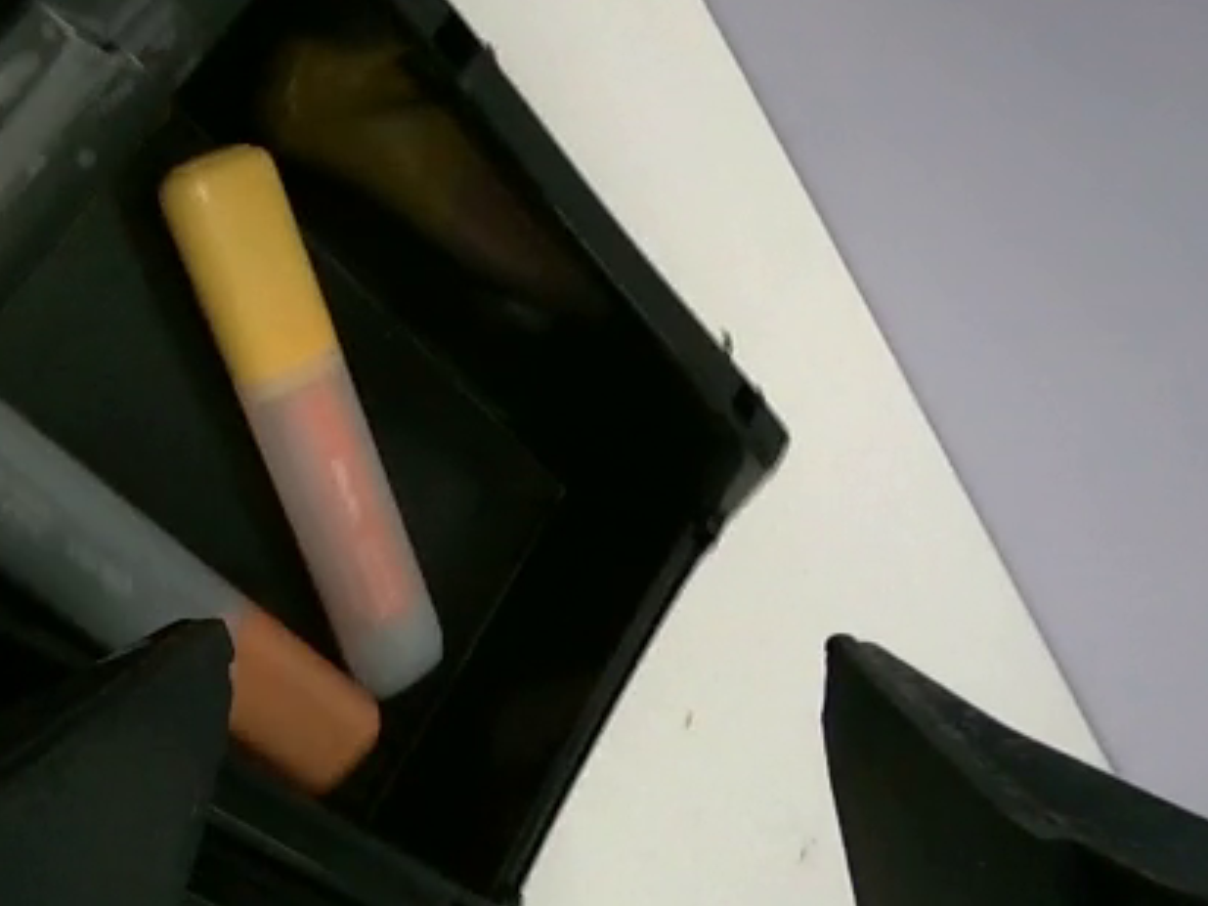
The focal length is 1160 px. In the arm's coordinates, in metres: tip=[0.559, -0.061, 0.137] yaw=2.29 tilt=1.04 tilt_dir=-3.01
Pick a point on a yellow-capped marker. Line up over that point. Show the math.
Yellow-capped marker: pixel (312, 450)
Going straight down, the gripper lands at: (200, 588)
Offset right in the image ≈ 0.025 m
Offset up in the image ≈ 0.026 m
Image right, in the arm's axes = (cos(yaw), sin(yaw)) = (cos(2.29), sin(2.29)) = (-0.659, 0.752)
Image up, in the arm's axes = (-sin(yaw), cos(yaw)) = (-0.752, -0.659)
Move = offset right × image right + offset up × image up = 0.025 × (-0.659, 0.752) + 0.026 × (-0.752, -0.659) = (-0.036, 0.002) m
Goal = tip + move = (0.559, -0.061) + (-0.036, 0.002) = (0.523, -0.059) m
Length of the move = √((-0.036)² + 0.002²) = 0.036 m
Lined up before moving (within 0.02 m)? 0.036 ≥ 0.02, so no
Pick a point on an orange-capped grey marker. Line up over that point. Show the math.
Orange-capped grey marker: pixel (115, 564)
Going straight down, the gripper lands at: (200, 588)
Offset right in the image ≈ -0.018 m
Offset up in the image ≈ 0.007 m
Image right, in the arm's axes = (cos(yaw), sin(yaw)) = (cos(2.29), sin(2.29)) = (-0.659, 0.752)
Image up, in the arm's axes = (-sin(yaw), cos(yaw)) = (-0.752, -0.659)
Move = offset right × image right + offset up × image up = -0.018 × (-0.659, 0.752) + 0.007 × (-0.752, -0.659) = (0.007, -0.018) m
Goal = tip + move = (0.559, -0.061) + (0.007, -0.018) = (0.566, -0.079) m
Length of the move = √(0.007² + (-0.018)²) = 0.019 m
Lined up before moving (within 0.02 m)? 0.019 < 0.02, so yes
